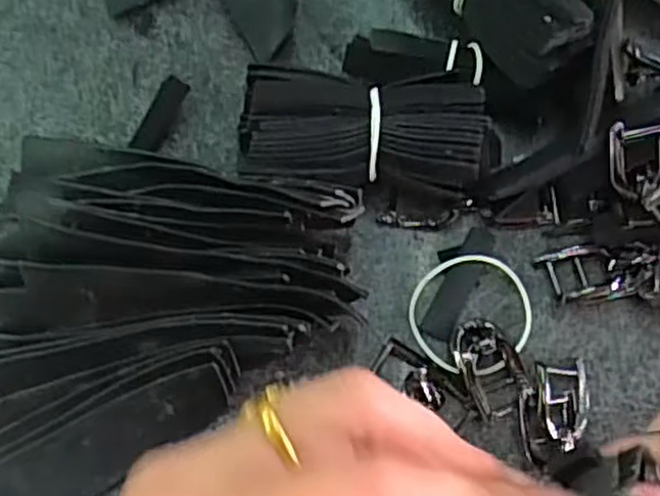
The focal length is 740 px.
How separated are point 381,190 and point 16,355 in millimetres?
151

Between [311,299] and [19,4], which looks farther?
[19,4]

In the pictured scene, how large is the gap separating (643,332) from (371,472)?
0.18m

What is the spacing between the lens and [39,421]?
0.857 ft

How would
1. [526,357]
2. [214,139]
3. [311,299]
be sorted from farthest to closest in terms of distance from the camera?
1. [214,139]
2. [526,357]
3. [311,299]

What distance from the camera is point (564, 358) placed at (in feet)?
0.92

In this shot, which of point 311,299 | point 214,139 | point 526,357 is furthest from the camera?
point 214,139

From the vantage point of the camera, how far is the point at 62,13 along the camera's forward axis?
12.94 inches

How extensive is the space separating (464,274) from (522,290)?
0.02m

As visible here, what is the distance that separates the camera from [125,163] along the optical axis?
0.29 meters

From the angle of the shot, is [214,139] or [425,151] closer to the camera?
[425,151]

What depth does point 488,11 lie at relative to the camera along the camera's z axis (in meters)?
0.29

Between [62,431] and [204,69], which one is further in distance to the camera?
[204,69]

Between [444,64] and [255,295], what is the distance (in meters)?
0.12

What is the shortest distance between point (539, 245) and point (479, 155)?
0.05 metres

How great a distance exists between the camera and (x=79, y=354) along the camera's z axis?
263mm

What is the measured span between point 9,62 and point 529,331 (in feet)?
0.80

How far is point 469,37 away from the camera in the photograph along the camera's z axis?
30.7 cm

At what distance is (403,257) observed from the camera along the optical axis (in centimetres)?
29.4

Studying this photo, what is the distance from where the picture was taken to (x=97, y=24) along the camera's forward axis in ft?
1.07

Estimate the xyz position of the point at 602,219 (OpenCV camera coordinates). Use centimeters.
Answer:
(10.6, -1.1, 28.7)

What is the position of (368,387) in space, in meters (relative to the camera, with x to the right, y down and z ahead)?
(0.008, 0.030, 0.157)

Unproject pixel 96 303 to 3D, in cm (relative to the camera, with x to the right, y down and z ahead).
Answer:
(-8.2, 1.9, 26.1)
